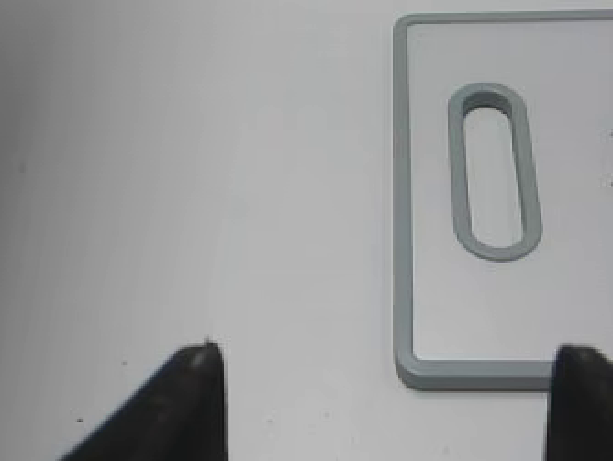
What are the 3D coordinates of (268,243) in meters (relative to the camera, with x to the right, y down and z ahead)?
(-0.018, 0.006, 0.426)

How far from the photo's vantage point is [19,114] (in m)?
0.492

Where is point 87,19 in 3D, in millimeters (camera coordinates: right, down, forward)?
(-129, -125, 536)

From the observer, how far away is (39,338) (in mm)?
407

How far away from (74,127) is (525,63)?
0.243 metres

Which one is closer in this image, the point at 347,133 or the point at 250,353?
the point at 250,353

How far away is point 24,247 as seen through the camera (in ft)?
1.435

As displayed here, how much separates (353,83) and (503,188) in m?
0.107

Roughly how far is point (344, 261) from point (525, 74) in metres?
0.150

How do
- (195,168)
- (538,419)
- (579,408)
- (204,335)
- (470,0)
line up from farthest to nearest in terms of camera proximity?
(470,0)
(195,168)
(204,335)
(538,419)
(579,408)

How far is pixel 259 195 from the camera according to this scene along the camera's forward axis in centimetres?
44.4

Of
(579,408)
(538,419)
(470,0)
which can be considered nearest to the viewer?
(579,408)

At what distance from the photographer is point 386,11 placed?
0.517 m

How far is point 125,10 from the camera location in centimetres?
53.8

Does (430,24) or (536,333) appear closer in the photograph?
(536,333)

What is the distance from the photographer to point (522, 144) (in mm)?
441

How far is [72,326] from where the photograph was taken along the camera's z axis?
40.9cm

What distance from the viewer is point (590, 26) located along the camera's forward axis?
487mm

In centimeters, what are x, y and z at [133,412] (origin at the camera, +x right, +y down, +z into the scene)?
(-1.9, 1.9, 10.0)

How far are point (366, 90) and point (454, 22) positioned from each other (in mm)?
69

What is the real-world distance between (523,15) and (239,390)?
0.872 feet

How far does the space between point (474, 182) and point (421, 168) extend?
2.7 cm
